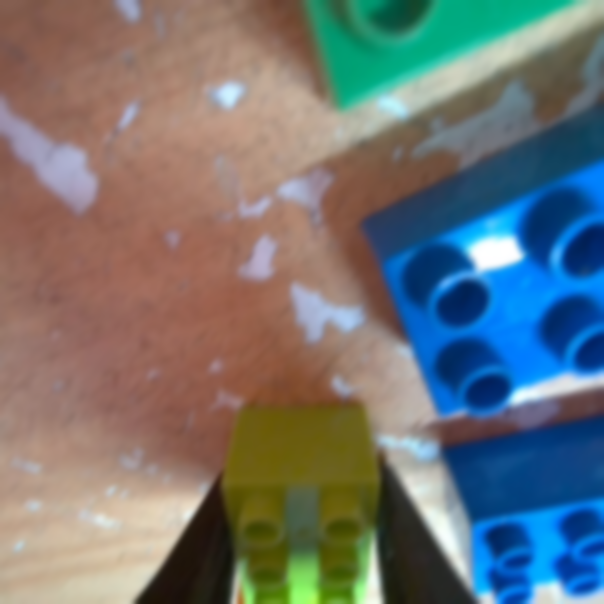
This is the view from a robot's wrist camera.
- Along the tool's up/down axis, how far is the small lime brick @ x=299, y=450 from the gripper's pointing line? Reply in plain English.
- Relative to where the jaws point in the wrist view, the small lime brick @ x=299, y=450 is 2.6 centimeters up.
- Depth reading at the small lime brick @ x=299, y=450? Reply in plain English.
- Along the camera's viewing axis, the small lime brick @ x=299, y=450 is 7.4 centimeters out.
